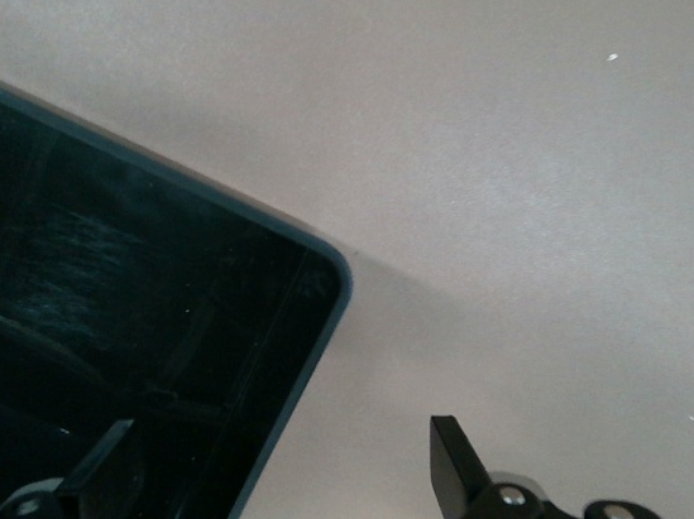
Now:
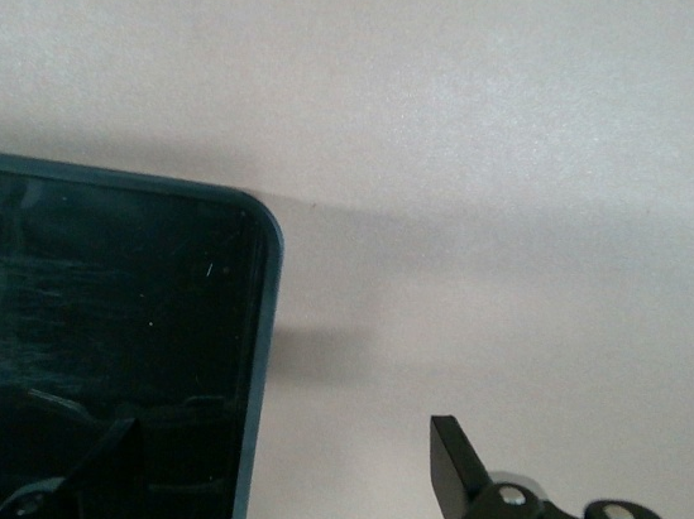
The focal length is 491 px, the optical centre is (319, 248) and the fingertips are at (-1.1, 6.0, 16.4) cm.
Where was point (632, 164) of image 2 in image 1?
[630, 299]
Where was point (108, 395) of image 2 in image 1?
[129, 361]
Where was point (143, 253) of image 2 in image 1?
[204, 250]
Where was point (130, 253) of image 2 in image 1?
[194, 247]
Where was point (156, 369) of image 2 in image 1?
[185, 351]
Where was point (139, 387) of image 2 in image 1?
[160, 360]
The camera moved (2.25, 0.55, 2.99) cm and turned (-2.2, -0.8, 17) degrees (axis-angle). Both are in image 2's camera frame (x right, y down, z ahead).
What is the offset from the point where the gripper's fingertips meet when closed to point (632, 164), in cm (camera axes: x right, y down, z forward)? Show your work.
Same point in image 1: (630, 299)
Lens distortion: small
Without the rotation = (630, 299) rotated by (2.2, 0.8, -17) degrees = (638, 186)
Shift in y = 186 - 164 = 22 px
Pixels from centre = 186 - 248 = -62 px
Depth = (focal length * move down - pixels from centre * move ahead) / shift = (491 * 0.55 - (-62) * 2.99) / 22 = (270.05 - (-185.38)) / 22 = 455.43 / 22 = 20.7 cm
Right of the camera ≈ 13.4 cm
Down from the camera ≈ -3.6 cm
Offset = (right, down, depth) - fingertips = (13.4, -3.6, 20.7) - (-1.1, 6.0, 16.4) = (14.5, -9.6, 4.3) cm
Between the fingers? no
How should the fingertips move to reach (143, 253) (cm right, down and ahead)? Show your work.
Same point in image 1: (204, 250)
Lens distortion: small
Without the rotation = (204, 250) rotated by (2.2, 0.8, -17) degrees = (214, 264)
Shift in x = 214 - 143 = 71 px
Pixels from centre = 214 - 319 = -105 px
Depth = (focal length * move right - pixels from centre * move ahead) / shift = (491 * 2.25 - (-105) * 2.99) / 71 = (1104.75 - (-313.95)) / 71 = 1418.7 / 71 = 20.0 cm
Right of the camera = (x - centre x) * depth / focal length = (143 - 319) * 20.0 / 491 = -7.2 cm
Down from the camera = (y - centre y) * depth / focal length = (253 - 248) * 20.0 / 491 = 0.2 cm
Offset = (right, down, depth) - fingertips = (-7.2, 0.2, 20.0) - (-1.1, 6.0, 16.4) = (-6.1, -5.8, 3.6) cm
Between the fingers? no
